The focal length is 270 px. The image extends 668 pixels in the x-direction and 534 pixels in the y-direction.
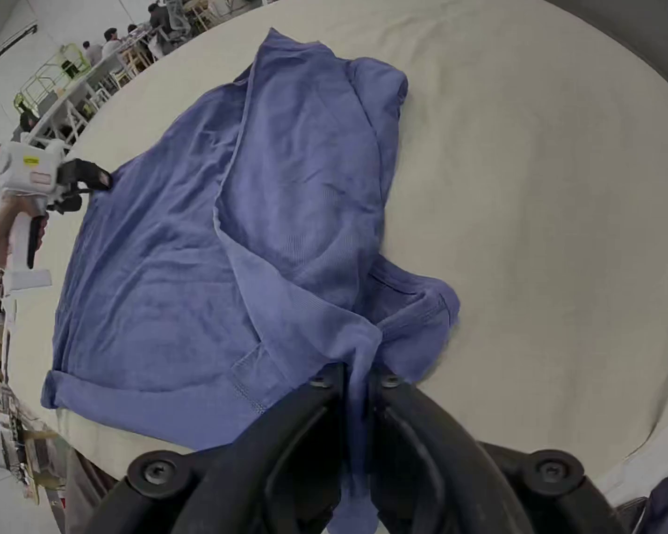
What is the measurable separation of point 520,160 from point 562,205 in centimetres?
4.9

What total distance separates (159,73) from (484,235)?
3.480 feet

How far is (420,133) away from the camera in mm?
195

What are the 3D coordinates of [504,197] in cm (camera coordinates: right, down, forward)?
(11.9, -4.7, 15.5)

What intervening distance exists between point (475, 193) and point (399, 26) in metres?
0.366

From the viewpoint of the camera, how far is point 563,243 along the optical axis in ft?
0.445

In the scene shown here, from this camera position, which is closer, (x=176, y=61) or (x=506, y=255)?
(x=506, y=255)

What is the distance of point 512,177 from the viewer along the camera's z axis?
0.159m

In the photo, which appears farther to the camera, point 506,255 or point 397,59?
point 397,59

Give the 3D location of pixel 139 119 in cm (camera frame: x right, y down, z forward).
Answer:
(-45.4, -32.5, 43.8)

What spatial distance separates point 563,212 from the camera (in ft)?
0.455

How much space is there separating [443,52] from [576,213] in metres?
0.261

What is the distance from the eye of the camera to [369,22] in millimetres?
334

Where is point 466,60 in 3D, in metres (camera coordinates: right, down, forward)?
(0.157, -0.249, 0.227)

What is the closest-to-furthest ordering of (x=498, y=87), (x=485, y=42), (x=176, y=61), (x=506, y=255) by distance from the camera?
(x=506, y=255), (x=498, y=87), (x=485, y=42), (x=176, y=61)

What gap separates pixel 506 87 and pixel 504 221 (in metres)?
0.177

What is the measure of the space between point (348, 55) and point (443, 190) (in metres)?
0.266

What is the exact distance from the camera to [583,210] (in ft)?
0.437

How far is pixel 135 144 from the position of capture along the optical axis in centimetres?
37.3

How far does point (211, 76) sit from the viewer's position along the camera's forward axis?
394 millimetres

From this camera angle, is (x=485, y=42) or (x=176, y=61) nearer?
(x=485, y=42)

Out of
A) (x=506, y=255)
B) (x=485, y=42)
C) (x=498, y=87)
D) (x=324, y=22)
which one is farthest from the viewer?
(x=324, y=22)

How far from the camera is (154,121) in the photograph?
0.388 metres
